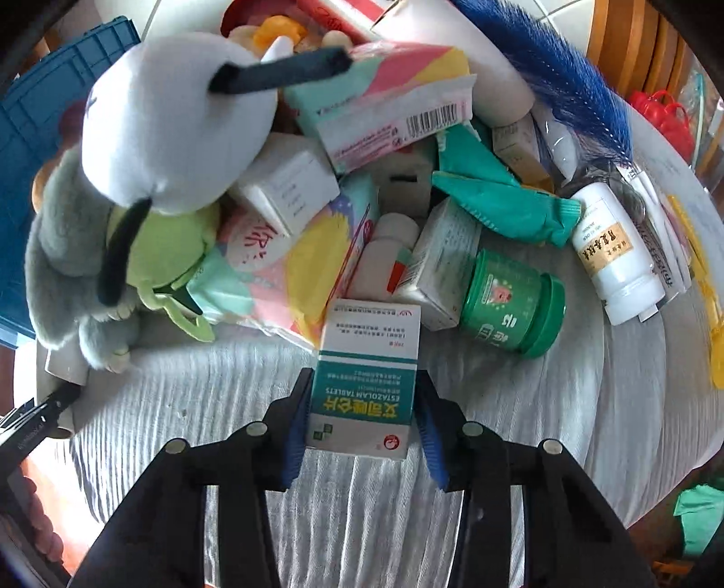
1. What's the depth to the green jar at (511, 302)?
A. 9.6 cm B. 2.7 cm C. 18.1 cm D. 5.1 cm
A.
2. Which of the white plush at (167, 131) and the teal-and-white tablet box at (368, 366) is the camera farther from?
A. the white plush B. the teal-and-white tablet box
B.
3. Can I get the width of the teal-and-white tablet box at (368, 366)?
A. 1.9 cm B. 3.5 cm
B.
